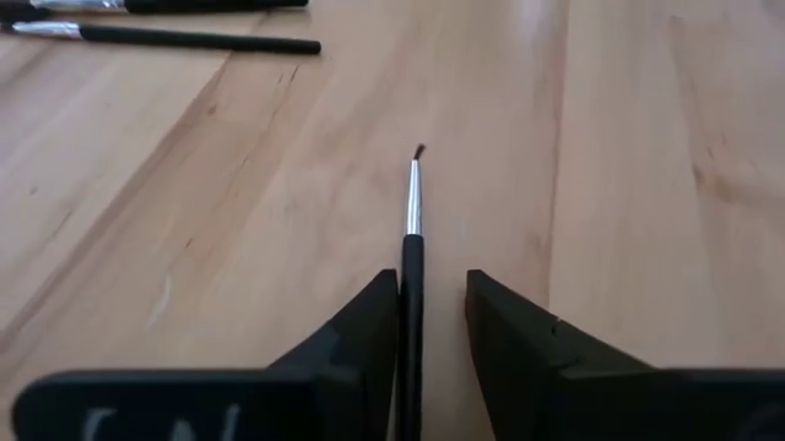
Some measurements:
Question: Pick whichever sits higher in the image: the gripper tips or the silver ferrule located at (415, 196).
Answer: the silver ferrule located at (415, 196)

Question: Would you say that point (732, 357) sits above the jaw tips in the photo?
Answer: no

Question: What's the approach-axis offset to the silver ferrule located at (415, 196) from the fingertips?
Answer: about 6 millimetres

